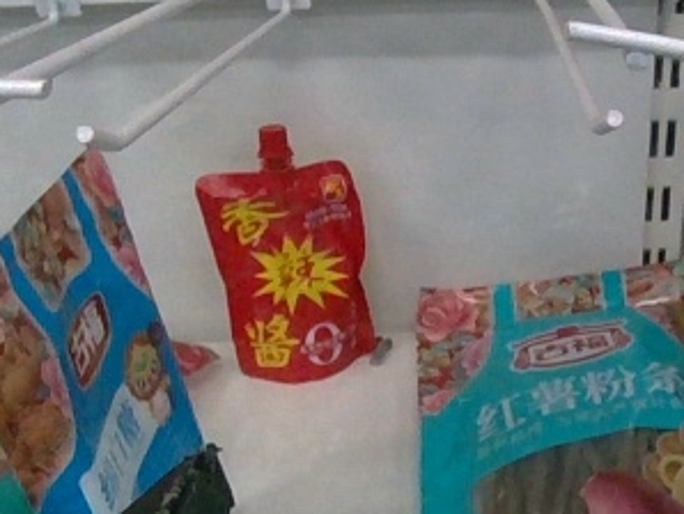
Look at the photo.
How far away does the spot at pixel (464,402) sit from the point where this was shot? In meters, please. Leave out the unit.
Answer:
0.568
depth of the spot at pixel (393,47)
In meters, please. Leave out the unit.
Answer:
0.593
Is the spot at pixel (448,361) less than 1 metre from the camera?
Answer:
yes
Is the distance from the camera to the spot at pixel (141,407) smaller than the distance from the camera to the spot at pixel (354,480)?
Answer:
yes
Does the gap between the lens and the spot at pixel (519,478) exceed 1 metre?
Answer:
no
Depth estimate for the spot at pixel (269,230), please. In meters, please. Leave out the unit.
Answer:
0.606
